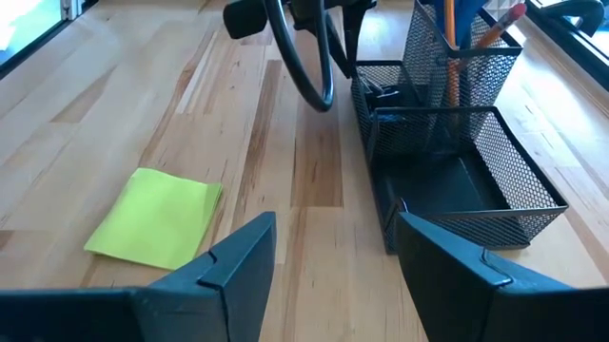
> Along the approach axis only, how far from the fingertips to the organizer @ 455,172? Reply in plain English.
159 mm along the approach axis.
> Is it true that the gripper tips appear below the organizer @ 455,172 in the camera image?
Yes.
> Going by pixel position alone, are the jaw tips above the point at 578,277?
Yes.
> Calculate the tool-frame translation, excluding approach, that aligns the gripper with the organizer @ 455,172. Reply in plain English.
You'd move 117 mm to the right and 41 mm down.
